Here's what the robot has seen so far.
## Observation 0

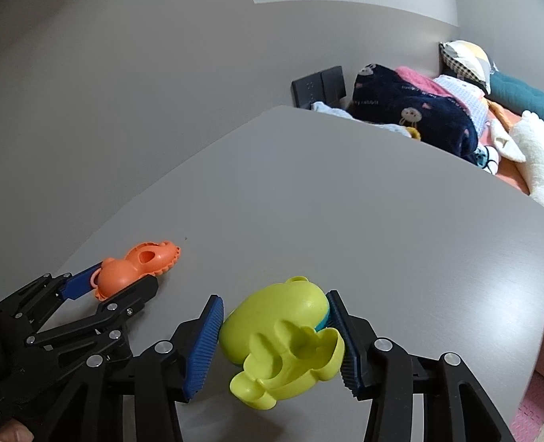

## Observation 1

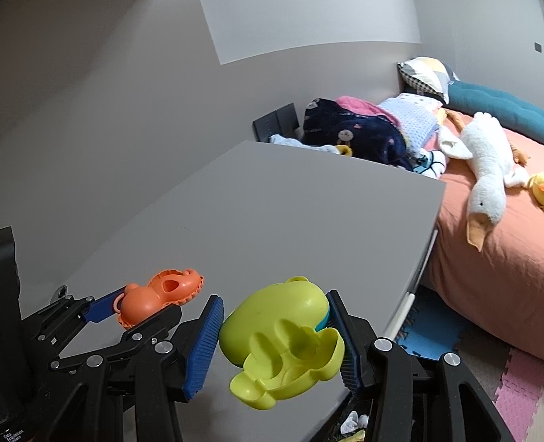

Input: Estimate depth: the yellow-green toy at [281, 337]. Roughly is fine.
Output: 3 inches
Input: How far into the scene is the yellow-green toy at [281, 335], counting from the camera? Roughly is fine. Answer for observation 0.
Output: 3 inches
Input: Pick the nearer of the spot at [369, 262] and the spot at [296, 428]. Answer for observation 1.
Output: the spot at [296, 428]
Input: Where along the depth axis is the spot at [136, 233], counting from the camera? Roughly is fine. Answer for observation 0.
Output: 11 inches
